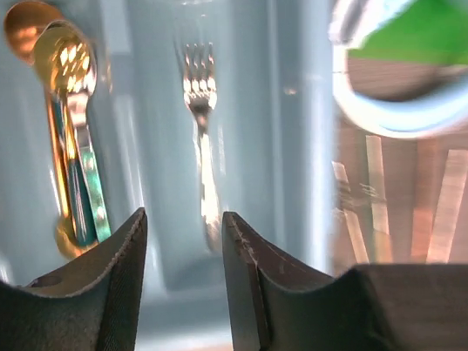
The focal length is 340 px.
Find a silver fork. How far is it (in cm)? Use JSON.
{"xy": [199, 80], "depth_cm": 30.2}
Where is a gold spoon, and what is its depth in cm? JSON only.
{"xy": [29, 17], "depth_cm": 24.7}
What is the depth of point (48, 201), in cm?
30.6
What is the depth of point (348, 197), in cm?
34.8
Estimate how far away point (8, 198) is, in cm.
28.7
